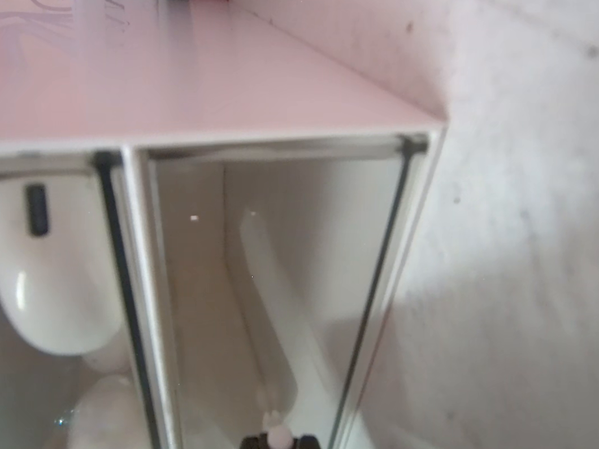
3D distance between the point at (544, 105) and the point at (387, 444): 3.1 inches.
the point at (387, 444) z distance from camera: 3.6 inches.
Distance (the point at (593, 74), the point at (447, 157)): 0.9 inches.
